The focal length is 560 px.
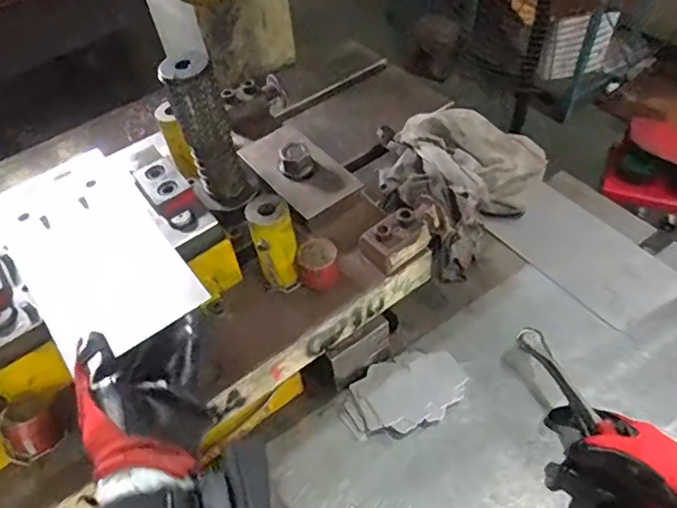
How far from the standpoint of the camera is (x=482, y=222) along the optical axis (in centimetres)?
76.4

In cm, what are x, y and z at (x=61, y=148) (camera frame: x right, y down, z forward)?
(-66.6, -25.3, 133.7)

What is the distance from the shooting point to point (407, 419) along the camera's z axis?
586 mm

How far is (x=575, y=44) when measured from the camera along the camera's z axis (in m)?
2.373

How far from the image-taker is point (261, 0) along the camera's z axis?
95.5 centimetres

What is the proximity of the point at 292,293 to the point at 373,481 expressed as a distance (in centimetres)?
20.6

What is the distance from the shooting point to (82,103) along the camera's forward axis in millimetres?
1842

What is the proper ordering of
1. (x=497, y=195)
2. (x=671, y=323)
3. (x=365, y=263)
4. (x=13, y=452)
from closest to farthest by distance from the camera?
(x=13, y=452)
(x=365, y=263)
(x=671, y=323)
(x=497, y=195)

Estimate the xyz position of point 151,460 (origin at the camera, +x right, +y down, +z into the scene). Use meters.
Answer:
(-0.115, 0.127, 0.344)

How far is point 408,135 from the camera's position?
80.3 cm

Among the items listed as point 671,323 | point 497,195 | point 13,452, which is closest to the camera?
point 13,452

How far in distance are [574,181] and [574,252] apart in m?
0.140

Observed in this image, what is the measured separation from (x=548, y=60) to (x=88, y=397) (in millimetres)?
2425

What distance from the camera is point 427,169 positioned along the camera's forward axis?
0.806 m

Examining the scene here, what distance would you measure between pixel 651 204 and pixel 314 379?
842 millimetres

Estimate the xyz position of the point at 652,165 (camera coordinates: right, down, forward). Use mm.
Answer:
(596, -168, 1057)

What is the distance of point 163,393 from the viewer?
1.354 ft

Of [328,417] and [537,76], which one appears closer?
[328,417]

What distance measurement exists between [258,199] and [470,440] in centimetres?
32.7

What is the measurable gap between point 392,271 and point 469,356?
0.495ft

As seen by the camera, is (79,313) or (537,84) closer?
(79,313)

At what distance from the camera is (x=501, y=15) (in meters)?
2.243

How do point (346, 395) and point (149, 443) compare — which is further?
point (346, 395)
